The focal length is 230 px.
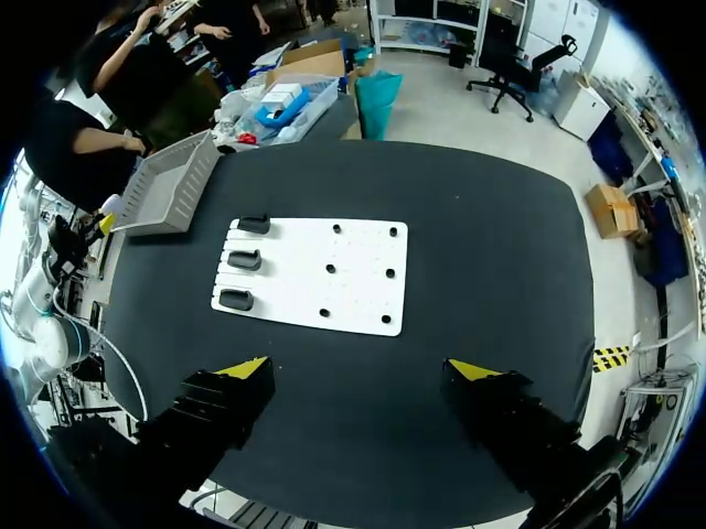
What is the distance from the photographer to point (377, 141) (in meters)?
0.385

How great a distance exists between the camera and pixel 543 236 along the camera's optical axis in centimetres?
30.3

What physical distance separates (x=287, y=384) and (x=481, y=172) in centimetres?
47.1

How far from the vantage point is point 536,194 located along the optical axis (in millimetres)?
325

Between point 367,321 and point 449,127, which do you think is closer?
point 367,321

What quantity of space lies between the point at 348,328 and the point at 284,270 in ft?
0.412

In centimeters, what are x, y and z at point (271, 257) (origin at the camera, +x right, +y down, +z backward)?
(-13.0, -2.9, -33.5)

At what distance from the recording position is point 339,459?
25.6 cm

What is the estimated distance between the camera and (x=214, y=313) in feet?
1.088

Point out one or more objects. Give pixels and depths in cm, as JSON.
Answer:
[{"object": "white board", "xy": [354, 280], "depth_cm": 31.2}]

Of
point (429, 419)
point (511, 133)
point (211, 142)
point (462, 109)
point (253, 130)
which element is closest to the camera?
point (429, 419)

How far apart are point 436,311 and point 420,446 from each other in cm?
19.5

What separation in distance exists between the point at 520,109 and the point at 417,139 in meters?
1.324

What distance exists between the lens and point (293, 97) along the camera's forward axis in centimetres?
55.4

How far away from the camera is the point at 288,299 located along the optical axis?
0.316m

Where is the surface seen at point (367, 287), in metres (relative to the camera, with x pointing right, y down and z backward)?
(0.013, 0.014, -0.307)

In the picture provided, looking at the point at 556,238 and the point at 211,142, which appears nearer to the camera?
the point at 556,238

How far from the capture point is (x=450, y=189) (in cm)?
34.2
